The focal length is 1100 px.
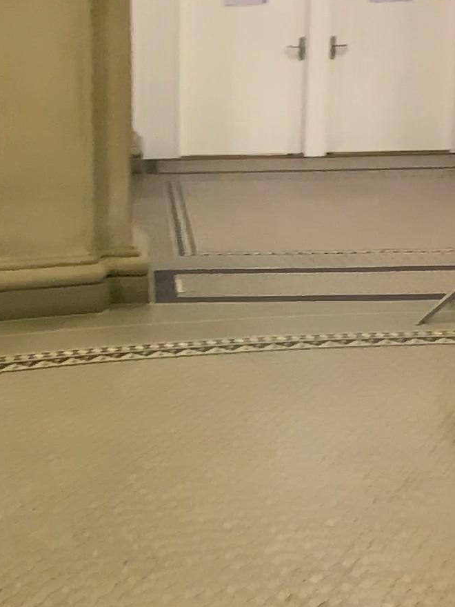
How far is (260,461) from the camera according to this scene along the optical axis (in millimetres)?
3488

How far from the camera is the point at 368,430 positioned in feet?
12.3

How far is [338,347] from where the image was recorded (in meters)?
4.63

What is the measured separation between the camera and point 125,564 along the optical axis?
9.25 ft

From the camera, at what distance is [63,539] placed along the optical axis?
9.69ft

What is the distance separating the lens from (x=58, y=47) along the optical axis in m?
4.94
